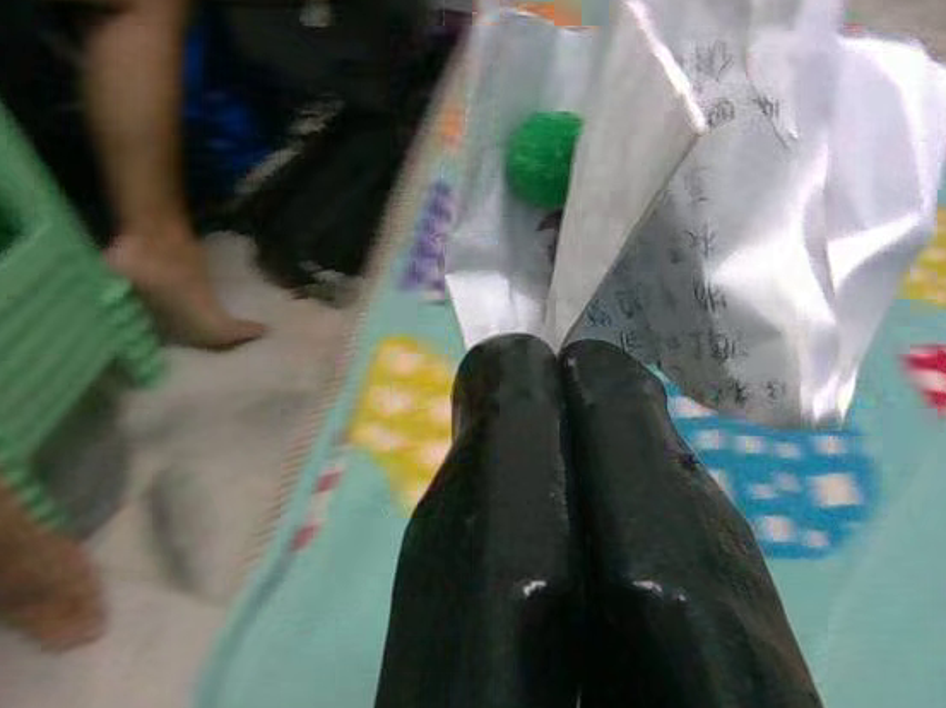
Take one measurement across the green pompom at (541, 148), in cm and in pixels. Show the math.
Real span ≈ 1.8 cm
Edges: (530, 203), (549, 111)
Apparent span = sqrt((549 - 530)^2 + (203 - 111)^2) = 94 px
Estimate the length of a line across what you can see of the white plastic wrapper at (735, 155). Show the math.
Real span ≈ 8.0 cm
Edges: (470, 85), (935, 208)
Apparent span = sqrt((935 - 470)^2 + (208 - 85)^2) = 481 px
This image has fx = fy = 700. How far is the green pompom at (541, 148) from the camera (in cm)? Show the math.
Depth = focal length * real span / apparent span = 700 * 1.8 / 94 = 13.4 cm
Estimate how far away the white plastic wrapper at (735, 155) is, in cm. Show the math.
Depth = focal length * real span / apparent span = 700 * 8.0 / 481 = 11.6 cm
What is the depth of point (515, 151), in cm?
13.1
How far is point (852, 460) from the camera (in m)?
0.346
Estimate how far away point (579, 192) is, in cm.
11.8
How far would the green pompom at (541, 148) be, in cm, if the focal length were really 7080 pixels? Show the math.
Depth = focal length * real span / apparent span = 7080 * 1.8 / 94 = 135.6 cm
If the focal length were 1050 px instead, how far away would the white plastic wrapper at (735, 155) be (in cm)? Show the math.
Depth = focal length * real span / apparent span = 1050 * 8.0 / 481 = 17.5 cm
